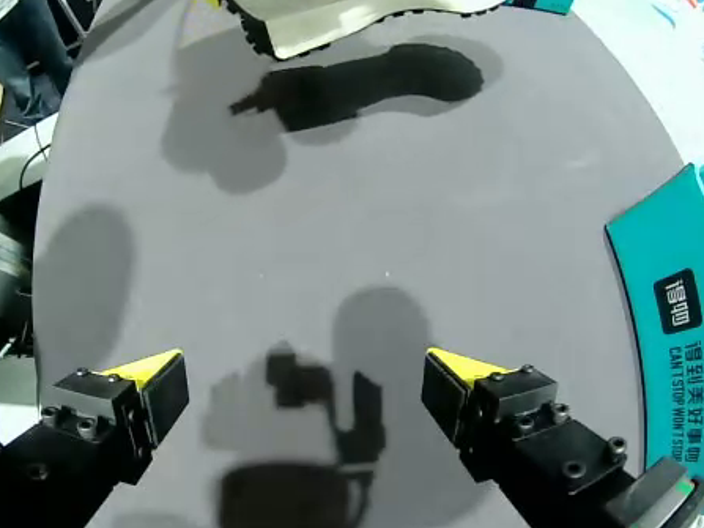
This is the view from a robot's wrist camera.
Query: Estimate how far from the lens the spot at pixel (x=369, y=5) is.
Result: 18.8 cm
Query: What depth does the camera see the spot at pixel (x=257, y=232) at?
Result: 26.6 cm
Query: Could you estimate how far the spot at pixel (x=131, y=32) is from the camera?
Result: 33.8 cm
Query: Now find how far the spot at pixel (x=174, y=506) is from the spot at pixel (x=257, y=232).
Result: 25.2 cm
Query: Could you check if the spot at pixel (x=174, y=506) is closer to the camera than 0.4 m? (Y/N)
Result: Y
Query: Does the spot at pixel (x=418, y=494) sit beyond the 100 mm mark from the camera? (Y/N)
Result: Y
